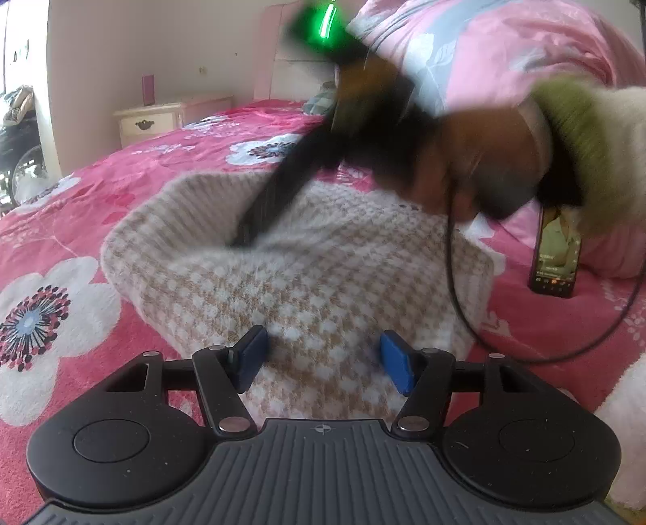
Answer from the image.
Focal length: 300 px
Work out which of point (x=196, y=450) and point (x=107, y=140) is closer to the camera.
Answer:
point (x=196, y=450)
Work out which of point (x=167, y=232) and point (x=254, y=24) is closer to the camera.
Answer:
point (x=167, y=232)
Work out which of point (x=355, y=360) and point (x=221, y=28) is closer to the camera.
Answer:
point (x=355, y=360)
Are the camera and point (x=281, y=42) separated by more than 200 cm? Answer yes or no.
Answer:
No
